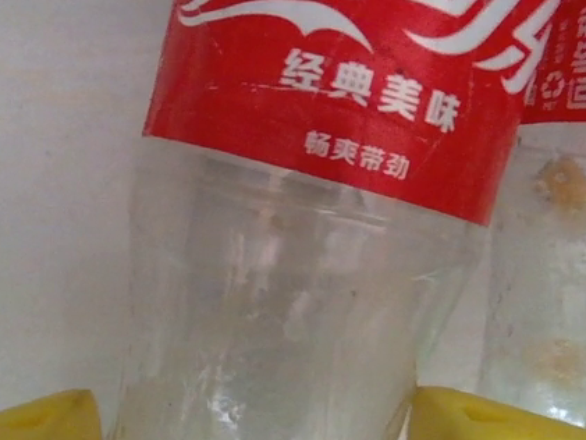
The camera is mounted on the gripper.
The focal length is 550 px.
- Tell me the distance from the viewpoint to the red-labelled bottle located at 355,48.
- 0.073 metres
- How far from the camera would you say the surface at 99,398 is?
- 0.124 metres
- Guess how far the surface at 327,96 is from the lens.
- 0.073 metres
- For my depth test, please say which of the surface at 311,49 and the surface at 21,110 is the farther object.
- the surface at 21,110
- Along the viewing direction, how far away is the surface at 375,203?
- 0.078 metres
- What's the distance to the surface at 522,183 from the camera position?
- 0.133 metres
